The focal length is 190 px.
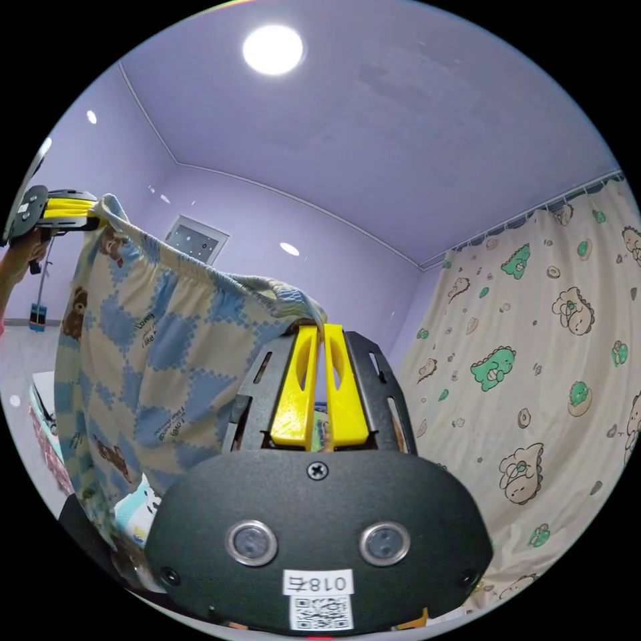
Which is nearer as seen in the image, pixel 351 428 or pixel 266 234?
pixel 351 428

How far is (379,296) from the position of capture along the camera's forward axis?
1.978 meters

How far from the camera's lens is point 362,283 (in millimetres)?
1956

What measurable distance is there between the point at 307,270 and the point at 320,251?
0.846ft

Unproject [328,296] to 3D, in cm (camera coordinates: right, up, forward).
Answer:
(5.0, 32.1, 189.8)

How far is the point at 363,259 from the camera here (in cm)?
197.0

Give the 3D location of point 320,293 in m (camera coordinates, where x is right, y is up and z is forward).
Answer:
(-0.025, 0.346, 1.887)

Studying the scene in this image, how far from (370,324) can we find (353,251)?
2.707 feet

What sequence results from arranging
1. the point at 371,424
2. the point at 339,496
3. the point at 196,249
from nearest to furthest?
the point at 339,496 < the point at 371,424 < the point at 196,249

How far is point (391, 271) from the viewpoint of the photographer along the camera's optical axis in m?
2.013

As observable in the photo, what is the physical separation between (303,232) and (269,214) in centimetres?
44.4

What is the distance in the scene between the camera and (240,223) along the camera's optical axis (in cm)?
174.4

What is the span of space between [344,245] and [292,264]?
0.610 metres

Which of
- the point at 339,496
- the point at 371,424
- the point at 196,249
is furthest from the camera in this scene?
the point at 196,249

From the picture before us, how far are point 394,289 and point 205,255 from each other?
2.086 meters

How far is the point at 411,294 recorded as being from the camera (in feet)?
6.665

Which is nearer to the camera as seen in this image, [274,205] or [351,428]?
[351,428]

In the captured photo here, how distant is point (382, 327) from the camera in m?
1.971

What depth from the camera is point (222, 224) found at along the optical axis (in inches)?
67.08

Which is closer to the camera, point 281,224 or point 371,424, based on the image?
point 371,424

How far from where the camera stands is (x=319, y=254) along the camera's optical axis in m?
1.895

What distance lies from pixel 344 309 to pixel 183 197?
2404 mm

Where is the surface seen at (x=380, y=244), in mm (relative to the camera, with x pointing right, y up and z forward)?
(671, 970, 2006)
